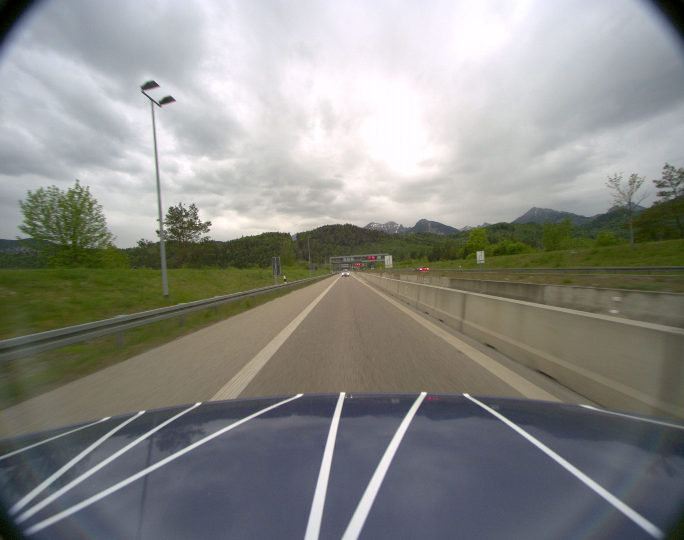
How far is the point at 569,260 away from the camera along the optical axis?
91.9 feet

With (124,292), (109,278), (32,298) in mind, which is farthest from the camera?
(109,278)

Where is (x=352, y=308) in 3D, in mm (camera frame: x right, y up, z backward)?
(407, -1539, -10356)

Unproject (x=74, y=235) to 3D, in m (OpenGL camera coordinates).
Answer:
(-18.84, 2.59, -16.84)

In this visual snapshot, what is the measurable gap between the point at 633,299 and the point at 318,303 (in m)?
10.5

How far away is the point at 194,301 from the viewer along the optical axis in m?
12.6

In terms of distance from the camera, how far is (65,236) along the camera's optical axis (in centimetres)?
1673

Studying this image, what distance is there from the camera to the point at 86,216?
16.6 m

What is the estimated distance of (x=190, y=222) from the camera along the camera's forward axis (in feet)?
83.9

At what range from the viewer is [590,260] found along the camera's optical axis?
2552 cm

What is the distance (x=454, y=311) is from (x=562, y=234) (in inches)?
1737

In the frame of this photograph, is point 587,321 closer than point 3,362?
No

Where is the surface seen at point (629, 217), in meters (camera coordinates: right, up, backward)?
(28.07, 5.44, -23.57)

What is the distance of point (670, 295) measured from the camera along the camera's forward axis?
207 inches

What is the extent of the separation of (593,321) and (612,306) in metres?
0.53

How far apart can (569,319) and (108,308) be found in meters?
15.7

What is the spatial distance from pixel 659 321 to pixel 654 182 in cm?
3544

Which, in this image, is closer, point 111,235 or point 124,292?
point 124,292

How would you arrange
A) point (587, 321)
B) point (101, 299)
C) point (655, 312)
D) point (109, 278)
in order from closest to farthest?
point (655, 312)
point (587, 321)
point (101, 299)
point (109, 278)

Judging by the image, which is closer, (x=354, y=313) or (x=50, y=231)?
(x=354, y=313)

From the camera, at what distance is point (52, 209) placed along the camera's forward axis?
52.0ft

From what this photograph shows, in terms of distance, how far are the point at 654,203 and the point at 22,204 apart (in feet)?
187

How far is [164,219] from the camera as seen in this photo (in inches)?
947
